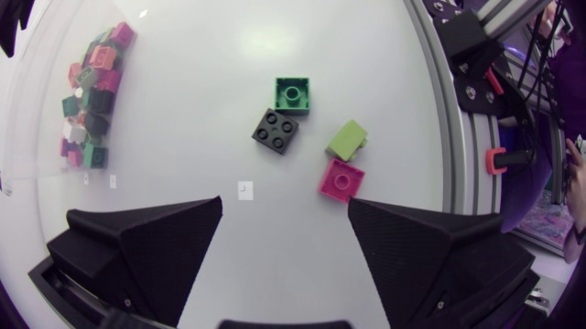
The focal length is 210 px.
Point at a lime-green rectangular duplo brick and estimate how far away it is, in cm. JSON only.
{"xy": [349, 141], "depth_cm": 16.5}
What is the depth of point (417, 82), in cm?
19.7
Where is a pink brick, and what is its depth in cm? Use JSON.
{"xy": [342, 176], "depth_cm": 17.5}
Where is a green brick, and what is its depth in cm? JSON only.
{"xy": [291, 87], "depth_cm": 18.3}
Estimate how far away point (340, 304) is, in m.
0.18
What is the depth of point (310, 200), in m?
0.19
